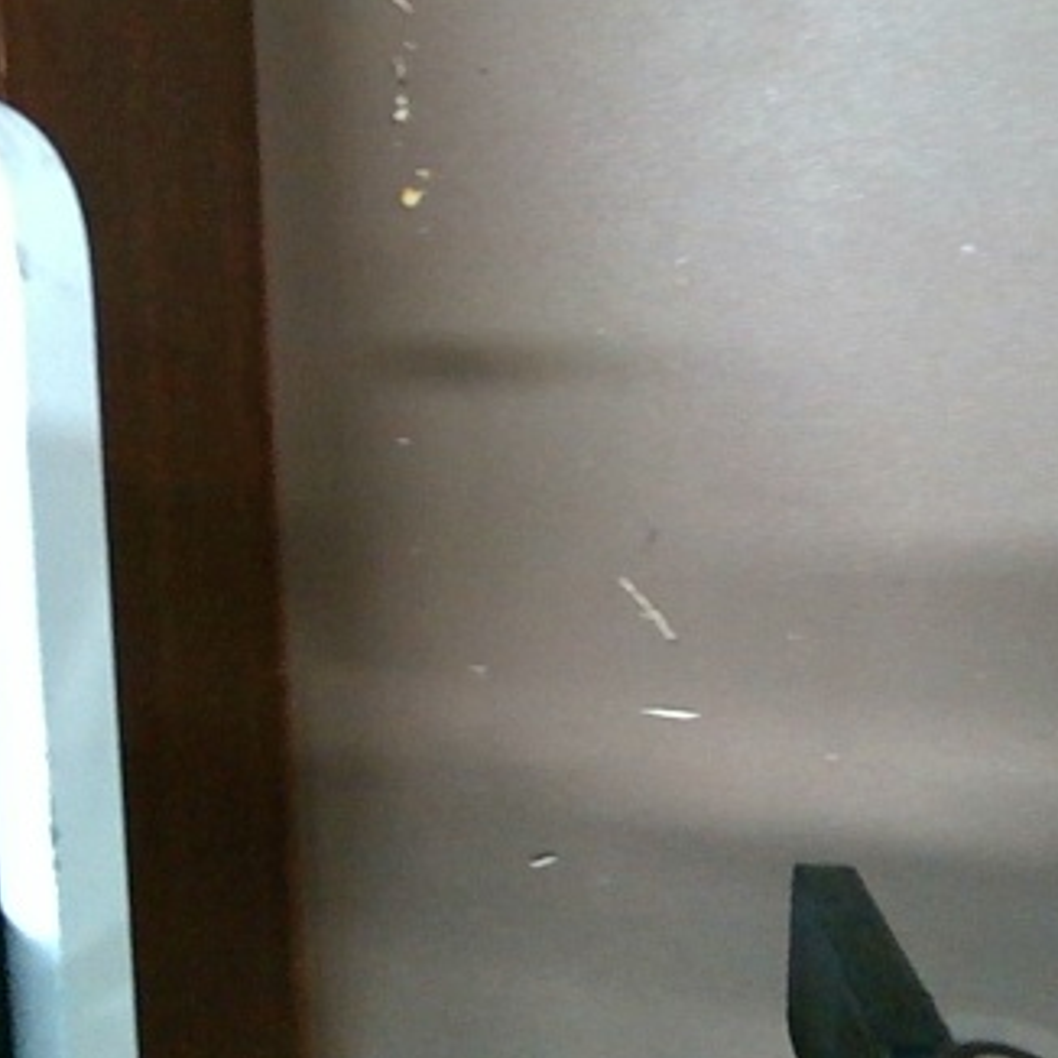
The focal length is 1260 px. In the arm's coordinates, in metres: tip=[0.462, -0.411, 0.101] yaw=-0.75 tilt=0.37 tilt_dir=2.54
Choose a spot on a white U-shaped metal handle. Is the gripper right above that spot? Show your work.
White U-shaped metal handle: pixel (8, 193)
Spot straight below the gripper: (640, 641)
Offset right in the image ≈ -0.029 m
Offset up in the image ≈ 0.090 m
Image right, in the arm's axes = (cos(yaw), sin(yaw)) = (cos(-0.75), sin(-0.75)) = (0.732, -0.682)
Image up, in the arm's axes = (-sin(yaw), cos(yaw)) = (0.682, 0.732)
Move = offset right * image right + offset up * image up = -0.029 * (0.732, -0.682) + 0.090 * (0.682, 0.732) = (0.040, 0.086) m
Goal = tip + move = (0.462, -0.411) + (0.040, 0.086) = (0.502, -0.325) m
Distance to move = sqrt(0.040^2 + 0.086^2) = 0.095 m
Lined up (within 0.02 m)? 0.095 >= 0.02, so no
